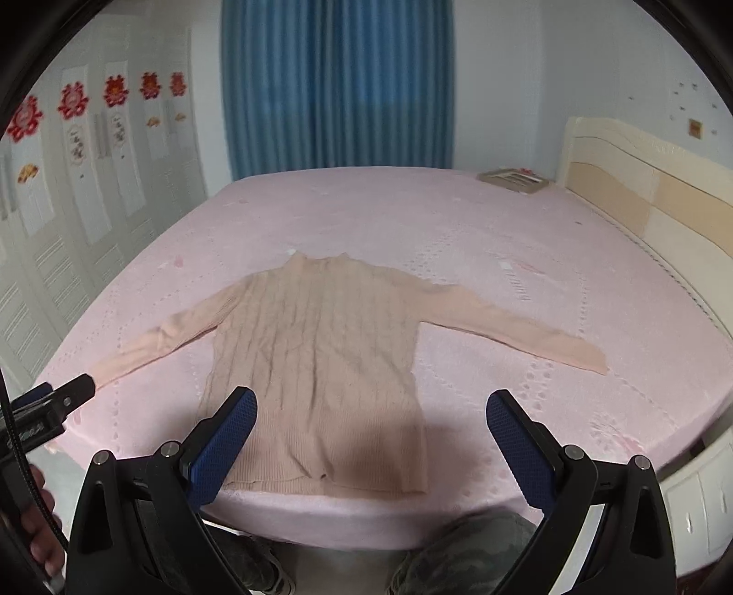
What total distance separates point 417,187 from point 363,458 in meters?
1.191

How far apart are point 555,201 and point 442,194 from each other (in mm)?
674

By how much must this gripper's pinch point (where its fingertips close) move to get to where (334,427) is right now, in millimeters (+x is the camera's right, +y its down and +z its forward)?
(-48, 111, 207)

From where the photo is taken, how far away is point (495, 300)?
557 mm

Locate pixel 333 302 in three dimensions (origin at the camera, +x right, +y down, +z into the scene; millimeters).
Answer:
(-73, -16, 534)

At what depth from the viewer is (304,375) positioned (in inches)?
15.70

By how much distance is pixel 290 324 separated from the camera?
488 millimetres

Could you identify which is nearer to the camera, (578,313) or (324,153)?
(578,313)

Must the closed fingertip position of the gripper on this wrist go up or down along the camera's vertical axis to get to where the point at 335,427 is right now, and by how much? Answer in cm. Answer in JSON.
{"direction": "down", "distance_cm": 11.1}

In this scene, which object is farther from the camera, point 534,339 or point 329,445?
point 534,339

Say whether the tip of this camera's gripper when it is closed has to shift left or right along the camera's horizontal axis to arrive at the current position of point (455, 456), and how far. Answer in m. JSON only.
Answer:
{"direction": "right", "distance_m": 0.103}

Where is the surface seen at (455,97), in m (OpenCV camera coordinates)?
(0.650, -1.672, 1.679)

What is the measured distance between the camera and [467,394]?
38.2 centimetres

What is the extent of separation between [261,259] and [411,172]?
1.119 meters

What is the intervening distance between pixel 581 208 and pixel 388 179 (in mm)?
1082

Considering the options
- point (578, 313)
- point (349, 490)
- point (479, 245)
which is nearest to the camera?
point (349, 490)

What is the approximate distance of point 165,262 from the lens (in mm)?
742

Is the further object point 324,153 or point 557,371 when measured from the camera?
point 324,153

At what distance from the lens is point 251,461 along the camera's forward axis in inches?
11.74

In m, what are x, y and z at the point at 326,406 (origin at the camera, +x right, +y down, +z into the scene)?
(-0.061, 0.127, 0.360)

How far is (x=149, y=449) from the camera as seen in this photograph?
0.940 feet

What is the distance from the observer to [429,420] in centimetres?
35.3

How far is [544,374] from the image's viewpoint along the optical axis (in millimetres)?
400

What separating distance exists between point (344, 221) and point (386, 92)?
1.631 metres

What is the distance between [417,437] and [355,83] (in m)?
2.322

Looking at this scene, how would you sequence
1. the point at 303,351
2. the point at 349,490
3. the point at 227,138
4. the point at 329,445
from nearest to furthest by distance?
the point at 349,490, the point at 329,445, the point at 303,351, the point at 227,138

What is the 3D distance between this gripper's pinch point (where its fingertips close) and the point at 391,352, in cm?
31.3
